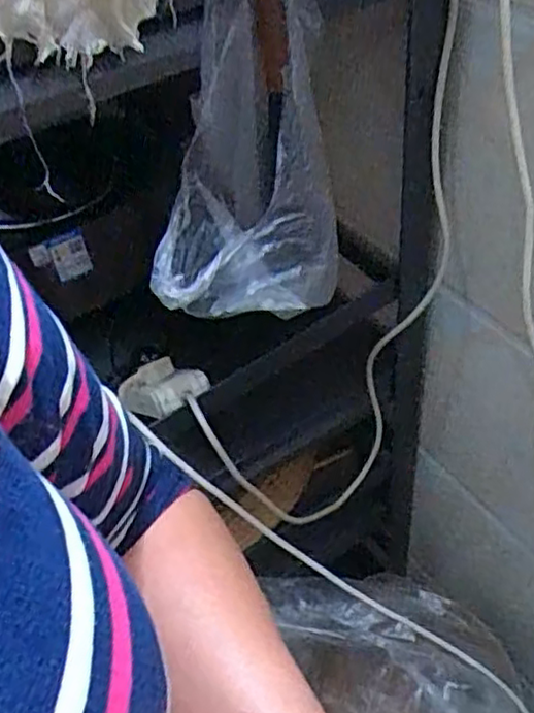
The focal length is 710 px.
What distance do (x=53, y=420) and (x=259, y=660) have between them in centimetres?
13.5

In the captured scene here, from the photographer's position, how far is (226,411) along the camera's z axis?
772 mm

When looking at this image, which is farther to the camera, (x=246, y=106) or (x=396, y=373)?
(x=396, y=373)

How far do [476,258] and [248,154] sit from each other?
0.288 metres

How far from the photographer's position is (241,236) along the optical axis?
515 mm

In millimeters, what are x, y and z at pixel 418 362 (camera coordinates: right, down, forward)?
(187, 8, 878)

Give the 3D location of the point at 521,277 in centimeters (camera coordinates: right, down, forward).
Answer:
(23.8, -7.4, 66.1)

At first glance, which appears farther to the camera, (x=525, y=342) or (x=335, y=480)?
(x=335, y=480)

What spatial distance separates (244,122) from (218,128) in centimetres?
2.0

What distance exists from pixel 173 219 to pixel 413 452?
59.7 cm

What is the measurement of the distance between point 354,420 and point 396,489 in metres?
0.211

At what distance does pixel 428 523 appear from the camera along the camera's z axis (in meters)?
1.032

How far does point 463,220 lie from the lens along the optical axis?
0.681 m

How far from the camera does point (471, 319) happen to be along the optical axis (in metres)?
0.756

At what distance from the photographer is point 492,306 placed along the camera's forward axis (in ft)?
2.352

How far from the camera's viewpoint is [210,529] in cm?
34.0

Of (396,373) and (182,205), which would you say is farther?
(396,373)

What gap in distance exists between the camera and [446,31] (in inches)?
20.37

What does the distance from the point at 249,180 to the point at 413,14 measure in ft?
0.570

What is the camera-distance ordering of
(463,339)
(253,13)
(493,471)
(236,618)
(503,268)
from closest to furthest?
(236,618) → (253,13) → (503,268) → (463,339) → (493,471)

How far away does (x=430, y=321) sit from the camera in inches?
31.91

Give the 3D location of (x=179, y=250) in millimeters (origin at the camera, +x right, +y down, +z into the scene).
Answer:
(-62, -75, 504)

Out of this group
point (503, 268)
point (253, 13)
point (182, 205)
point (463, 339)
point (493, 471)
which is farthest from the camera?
point (493, 471)
